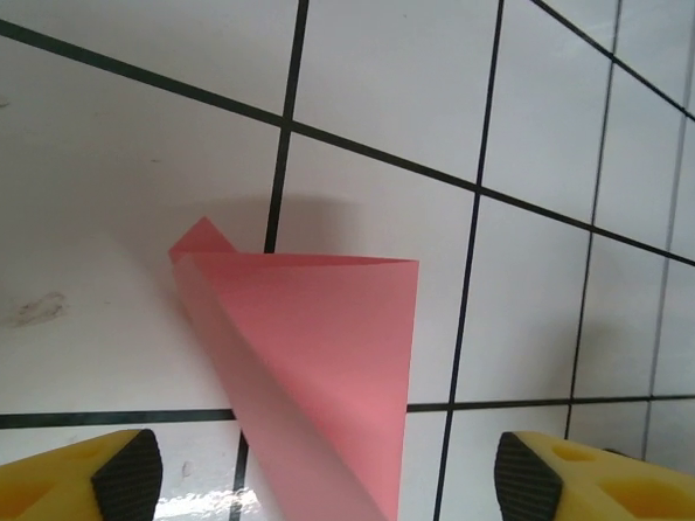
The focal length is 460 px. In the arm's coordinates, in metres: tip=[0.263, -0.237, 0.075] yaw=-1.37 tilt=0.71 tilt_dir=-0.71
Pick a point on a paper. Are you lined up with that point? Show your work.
Paper: at (304, 333)
Going straight down, the gripper lands at: (220, 385)
Error right in the picture ≈ 0.019 m
Error up in the picture ≈ 0.017 m
Picture right, in the arm's axes = (cos(yaw), sin(yaw)) = (cos(-1.37), sin(-1.37)) = (0.199, -0.980)
Picture up, in the arm's axes = (-sin(yaw), cos(yaw)) = (0.980, 0.199)
Move = error right × picture right + error up × picture up = 0.019 × (0.199, -0.980) + 0.017 × (0.980, 0.199) = (0.020, -0.015) m
New position = tip + move = (0.263, -0.237) + (0.020, -0.015) = (0.283, -0.252) m
Distance to move = √(0.020² + (-0.015)²) = 0.025 m
Lined up (within 0.02 m)? 0.025 ≥ 0.02, so no
